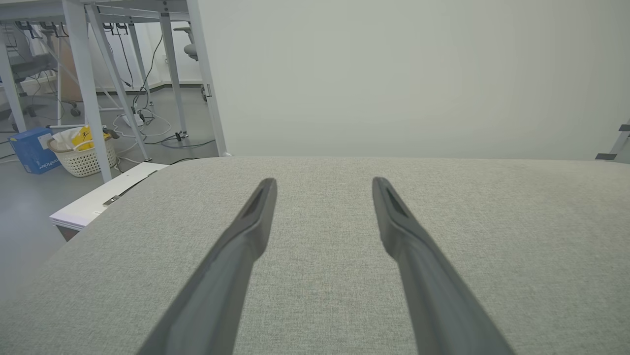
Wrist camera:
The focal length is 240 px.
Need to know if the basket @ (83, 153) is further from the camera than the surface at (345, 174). yep
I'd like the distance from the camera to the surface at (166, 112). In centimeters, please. Somewhere near 204.9cm.
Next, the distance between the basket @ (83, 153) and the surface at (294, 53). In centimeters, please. 120.6cm or so.
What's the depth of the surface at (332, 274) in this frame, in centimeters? 24.2cm, roughly.
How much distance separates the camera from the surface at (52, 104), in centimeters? Roughly 206.4cm from the viewpoint.
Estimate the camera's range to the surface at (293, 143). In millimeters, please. The depth is 735mm.
